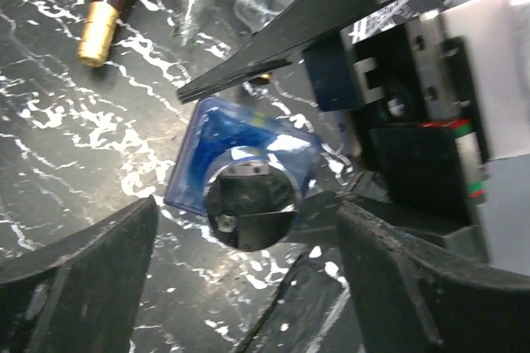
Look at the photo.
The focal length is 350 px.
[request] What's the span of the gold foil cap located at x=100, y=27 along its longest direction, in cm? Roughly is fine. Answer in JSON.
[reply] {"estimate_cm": 7}
